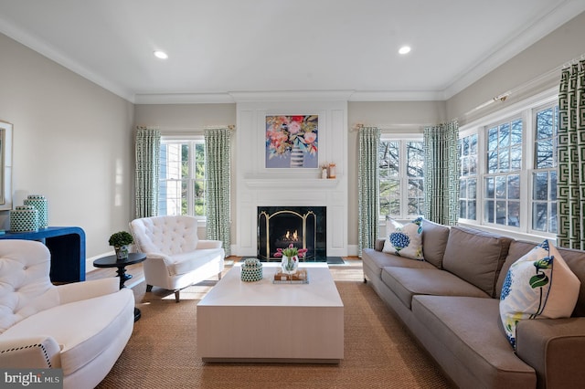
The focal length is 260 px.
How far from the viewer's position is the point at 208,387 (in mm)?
1611

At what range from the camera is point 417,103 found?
15.6 feet

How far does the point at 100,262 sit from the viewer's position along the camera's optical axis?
2.38 m

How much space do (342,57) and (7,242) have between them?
377 cm

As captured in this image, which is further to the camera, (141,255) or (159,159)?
(159,159)

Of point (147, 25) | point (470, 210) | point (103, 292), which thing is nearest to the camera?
point (103, 292)

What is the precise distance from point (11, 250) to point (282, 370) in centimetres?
193

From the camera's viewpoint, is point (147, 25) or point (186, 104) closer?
point (147, 25)

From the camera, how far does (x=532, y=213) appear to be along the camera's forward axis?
10.1 feet

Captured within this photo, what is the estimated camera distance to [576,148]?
233 cm

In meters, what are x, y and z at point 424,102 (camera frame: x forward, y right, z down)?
(4.75, 2.41, -1.68)

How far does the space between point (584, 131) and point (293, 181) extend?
11.4 feet

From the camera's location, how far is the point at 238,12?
2.61 metres

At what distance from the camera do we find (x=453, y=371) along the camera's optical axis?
1.42 meters

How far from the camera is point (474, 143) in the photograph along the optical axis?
4176 millimetres

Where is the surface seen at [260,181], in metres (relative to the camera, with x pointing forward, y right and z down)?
(4.66, -0.58, -0.24)

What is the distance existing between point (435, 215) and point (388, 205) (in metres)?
0.79

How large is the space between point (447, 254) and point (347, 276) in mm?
1483

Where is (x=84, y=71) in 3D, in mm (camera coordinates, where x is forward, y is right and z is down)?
(3797, -3036, -1795)

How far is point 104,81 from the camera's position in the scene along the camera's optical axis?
417 cm

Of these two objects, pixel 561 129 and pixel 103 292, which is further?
pixel 561 129

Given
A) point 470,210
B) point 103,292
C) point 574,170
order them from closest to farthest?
point 103,292, point 574,170, point 470,210

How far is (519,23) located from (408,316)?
3292mm
